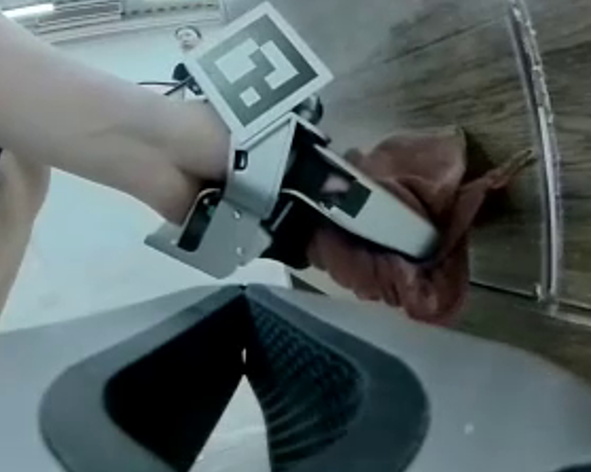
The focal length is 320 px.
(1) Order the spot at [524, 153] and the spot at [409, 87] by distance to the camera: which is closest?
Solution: the spot at [524, 153]
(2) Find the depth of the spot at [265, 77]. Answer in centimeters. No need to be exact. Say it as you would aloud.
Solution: sixteen centimetres
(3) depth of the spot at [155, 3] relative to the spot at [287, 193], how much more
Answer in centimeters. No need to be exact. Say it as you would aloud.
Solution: three hundred fifty centimetres
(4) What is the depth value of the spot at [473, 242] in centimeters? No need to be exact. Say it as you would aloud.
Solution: twenty-three centimetres
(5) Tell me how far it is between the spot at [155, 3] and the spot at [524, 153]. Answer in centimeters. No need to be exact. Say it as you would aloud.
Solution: five hundred forty-one centimetres
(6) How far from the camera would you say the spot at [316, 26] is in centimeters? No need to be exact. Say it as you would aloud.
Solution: twenty-seven centimetres
